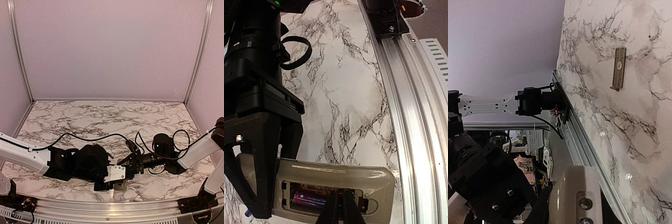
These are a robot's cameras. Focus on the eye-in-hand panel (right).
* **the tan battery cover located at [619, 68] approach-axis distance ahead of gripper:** 15.1cm
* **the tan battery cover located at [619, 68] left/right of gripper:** right
